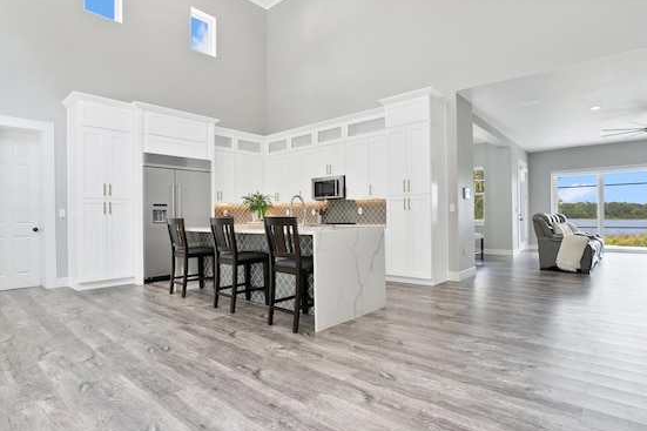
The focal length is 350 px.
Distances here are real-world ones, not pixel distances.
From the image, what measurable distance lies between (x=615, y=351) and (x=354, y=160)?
438 centimetres

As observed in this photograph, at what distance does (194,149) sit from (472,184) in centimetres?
471

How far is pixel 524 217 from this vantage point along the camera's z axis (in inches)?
400

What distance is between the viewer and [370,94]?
250 inches

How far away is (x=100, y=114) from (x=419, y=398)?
18.0 feet

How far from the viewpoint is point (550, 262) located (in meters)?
6.17

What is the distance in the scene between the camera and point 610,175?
934 centimetres

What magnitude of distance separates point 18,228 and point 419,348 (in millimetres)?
5616

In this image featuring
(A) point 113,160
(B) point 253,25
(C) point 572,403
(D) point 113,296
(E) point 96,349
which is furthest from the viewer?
(B) point 253,25

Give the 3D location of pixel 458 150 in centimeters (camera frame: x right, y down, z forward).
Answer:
(208, -99, 538)

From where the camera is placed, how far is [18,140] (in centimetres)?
512

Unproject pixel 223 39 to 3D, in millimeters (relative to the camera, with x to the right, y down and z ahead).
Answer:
(-2034, -3611, 7467)

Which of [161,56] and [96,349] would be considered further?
[161,56]

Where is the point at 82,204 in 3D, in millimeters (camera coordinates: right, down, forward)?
(-3264, -137, 4947)

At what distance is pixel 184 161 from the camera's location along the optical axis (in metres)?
5.83

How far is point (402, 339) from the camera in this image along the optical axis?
2.69m

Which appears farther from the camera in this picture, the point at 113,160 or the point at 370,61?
the point at 370,61

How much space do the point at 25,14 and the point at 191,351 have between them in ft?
17.7

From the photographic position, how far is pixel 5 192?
196 inches

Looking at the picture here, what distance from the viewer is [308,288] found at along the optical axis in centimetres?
353

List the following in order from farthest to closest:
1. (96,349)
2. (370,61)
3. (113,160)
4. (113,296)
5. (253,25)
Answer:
1. (253,25)
2. (370,61)
3. (113,160)
4. (113,296)
5. (96,349)

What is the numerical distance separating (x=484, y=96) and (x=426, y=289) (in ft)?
10.7

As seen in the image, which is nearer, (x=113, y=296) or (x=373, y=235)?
(x=373, y=235)
